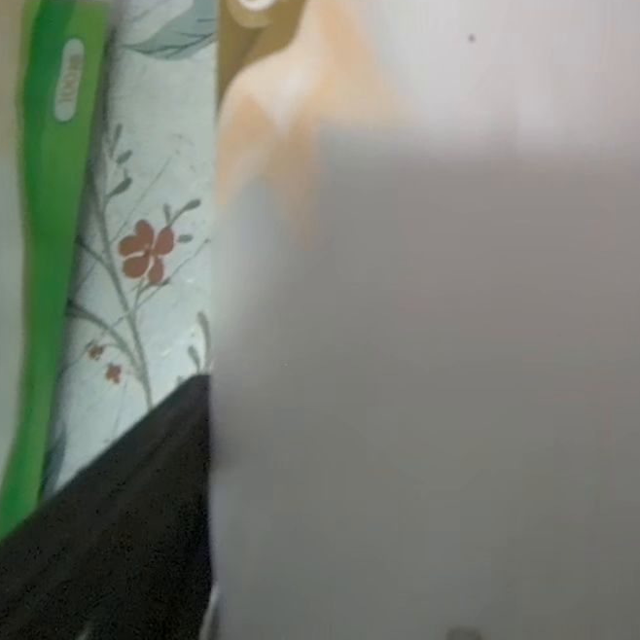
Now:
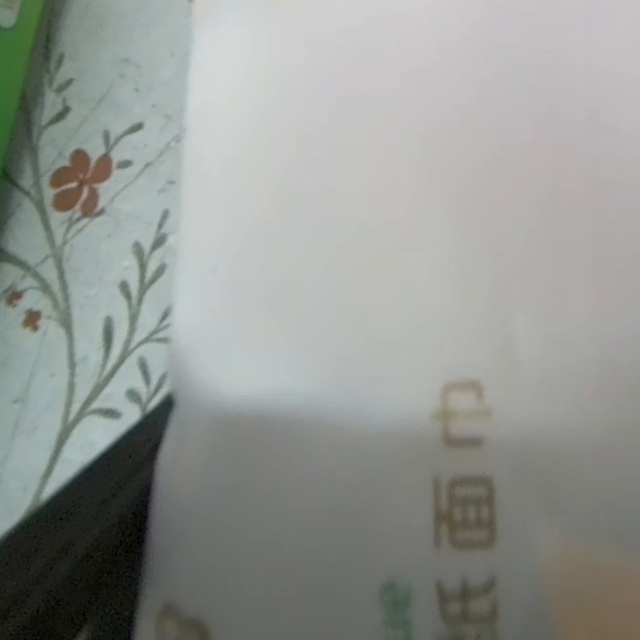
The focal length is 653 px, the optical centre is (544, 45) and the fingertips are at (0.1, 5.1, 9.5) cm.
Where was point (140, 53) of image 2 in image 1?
[192, 129]
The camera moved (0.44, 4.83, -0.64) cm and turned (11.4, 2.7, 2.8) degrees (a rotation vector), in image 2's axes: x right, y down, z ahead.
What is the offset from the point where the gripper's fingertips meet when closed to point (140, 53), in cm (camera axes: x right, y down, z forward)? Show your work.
Same point in image 1: (192, 129)
Lens distortion: small
With the camera's turn undone = (192, 129) rotated by (-11.4, -2.7, -2.8) degrees = (140, 291)
Disparity in y = 291 - 53 = 238 px
Pixels from centre = 291 - 45 = 246 px
Depth = (focal length * move down - pixels from centre * move ahead) / disparity = (653 * 4.83 - 246 * (-0.64)) / 238 = (3153.99 - (-157.44)) / 238 = 3311.43 / 238 = 13.9 cm
Right of the camera = (x - centre x) * depth / focal length = (140 - 544) * 13.9 / 653 = -8.6 cm
Down from the camera = (y - centre y) * depth / focal length = (53 - 45) * 13.9 / 653 = 0.2 cm
From the fingertips = (right, down, depth) - fingertips = (-8.6, 0.2, 13.9) - (0.1, 5.1, 9.5) = (-8.7, -4.9, 4.4) cm
If I closed now, would that point be between the fingertips? no
